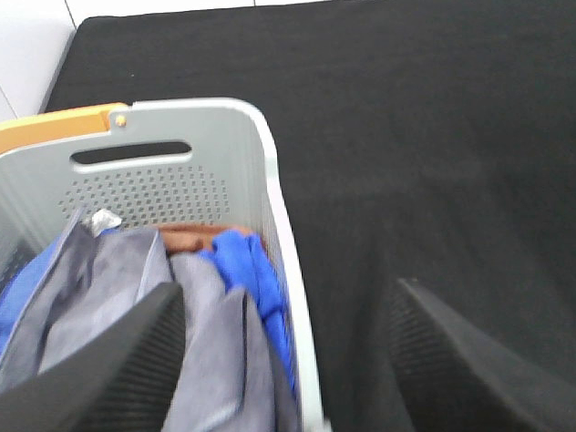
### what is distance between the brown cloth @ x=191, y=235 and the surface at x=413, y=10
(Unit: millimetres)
689 mm.

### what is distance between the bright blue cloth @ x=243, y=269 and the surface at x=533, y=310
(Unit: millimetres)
312 mm.

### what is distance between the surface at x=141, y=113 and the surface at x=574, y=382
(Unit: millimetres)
465 mm.

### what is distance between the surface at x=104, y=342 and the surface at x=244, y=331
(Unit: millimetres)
283 mm.

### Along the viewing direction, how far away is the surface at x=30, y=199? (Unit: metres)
0.431 m.

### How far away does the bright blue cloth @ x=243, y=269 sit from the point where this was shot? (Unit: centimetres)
40.1 cm.

